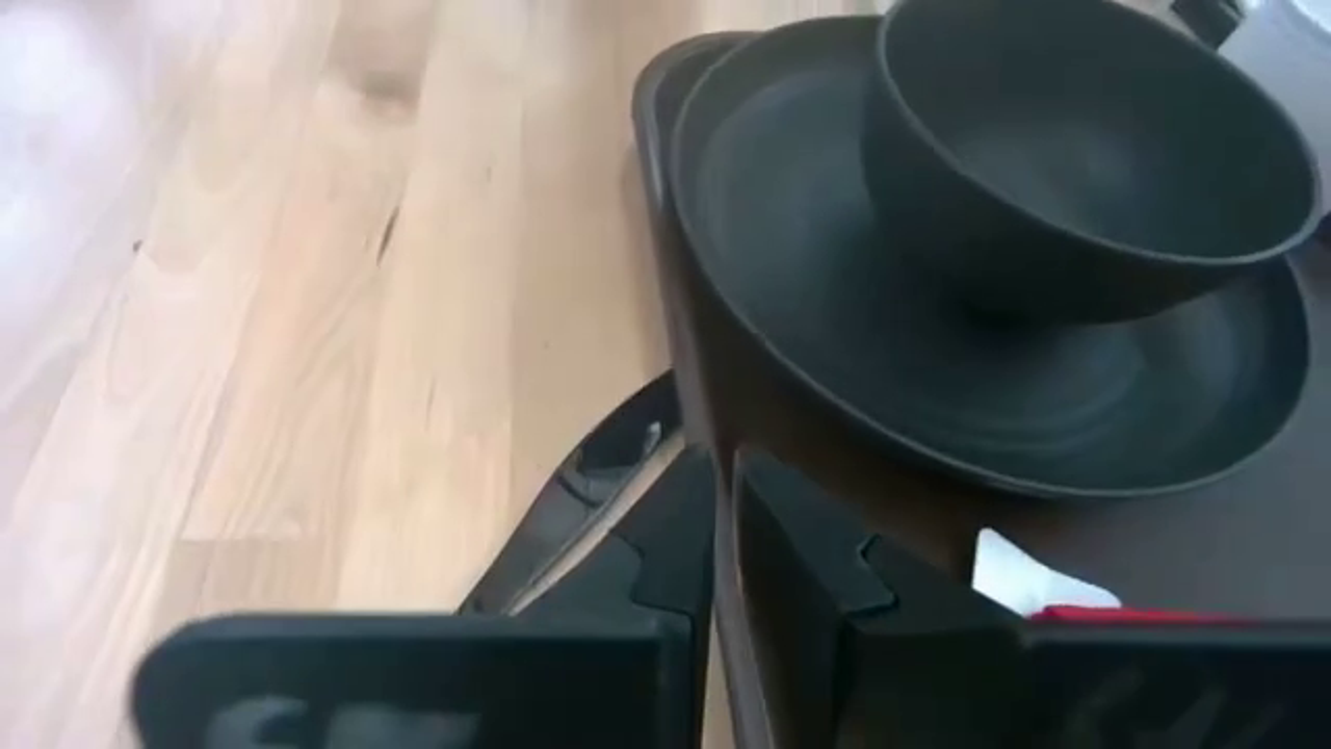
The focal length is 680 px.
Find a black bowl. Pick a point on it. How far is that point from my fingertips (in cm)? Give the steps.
Where the fingertips would meet: pixel (727, 487), depth ≈ 10.9 cm
Black bowl: pixel (1092, 175), depth ≈ 27.8 cm
Forward = object depth − fingertip depth = 27.8 − 10.9 = 16.9 cm
Right of the fingertips ≈ 16.9 cm
Down from the fingertips ≈ -10.0 cm
Straight-line distance = √(forward² + right² + down²) = √(16.9² + 16.9² + (-10.0)²) = 25.9 cm
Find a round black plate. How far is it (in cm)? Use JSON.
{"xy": [1103, 412], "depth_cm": 24.7}
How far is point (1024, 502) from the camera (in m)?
0.233
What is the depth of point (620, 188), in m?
0.293
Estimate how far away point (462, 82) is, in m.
0.319
